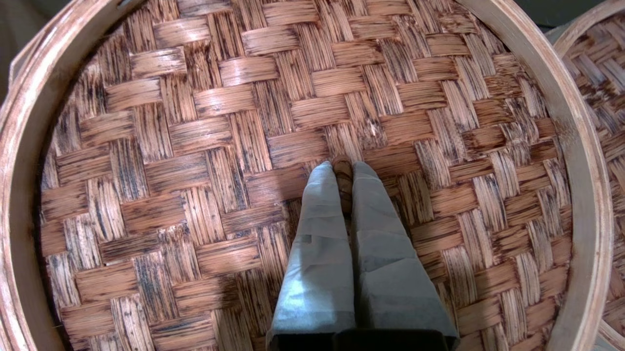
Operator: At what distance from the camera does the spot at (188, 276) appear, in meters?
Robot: 0.129 meters
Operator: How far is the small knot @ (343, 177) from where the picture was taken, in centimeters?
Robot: 13.3 centimeters
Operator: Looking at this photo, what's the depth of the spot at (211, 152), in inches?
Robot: 5.2 inches
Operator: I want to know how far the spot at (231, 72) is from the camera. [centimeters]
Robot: 13.7 centimeters
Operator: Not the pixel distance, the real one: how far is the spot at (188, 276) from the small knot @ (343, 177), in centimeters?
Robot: 7.6 centimeters
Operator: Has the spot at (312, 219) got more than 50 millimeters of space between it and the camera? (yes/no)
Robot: yes
